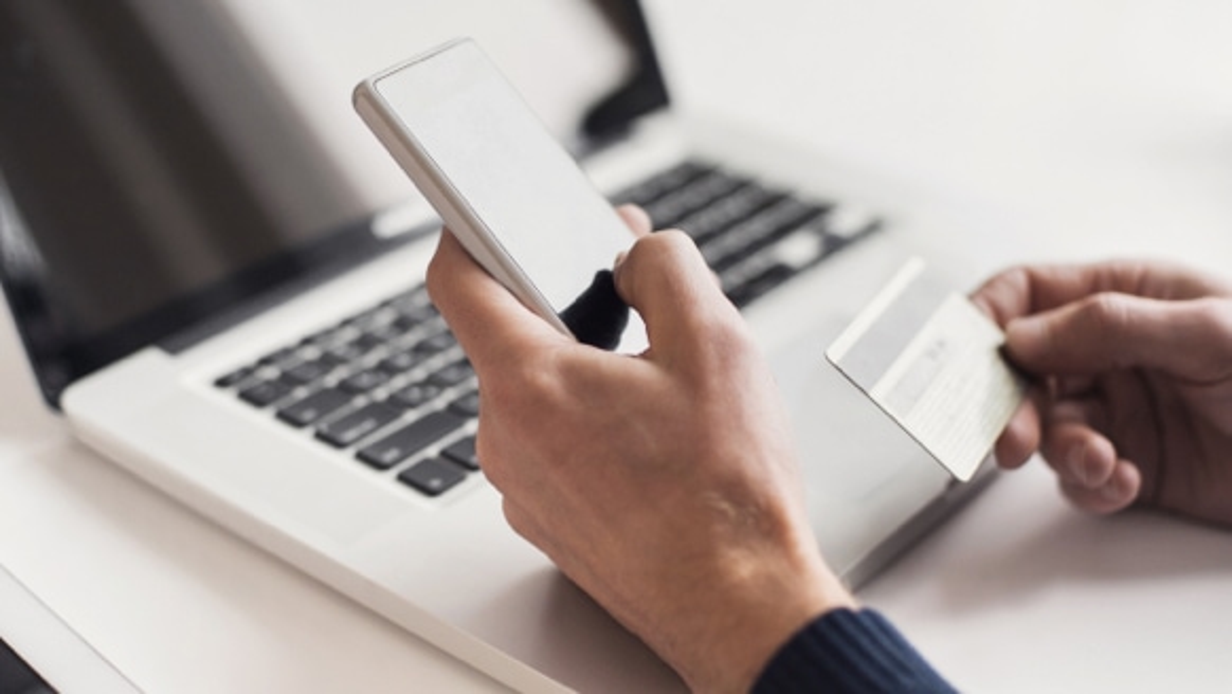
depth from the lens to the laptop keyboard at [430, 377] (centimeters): 66.0
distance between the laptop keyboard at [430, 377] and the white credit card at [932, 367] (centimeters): 16.8
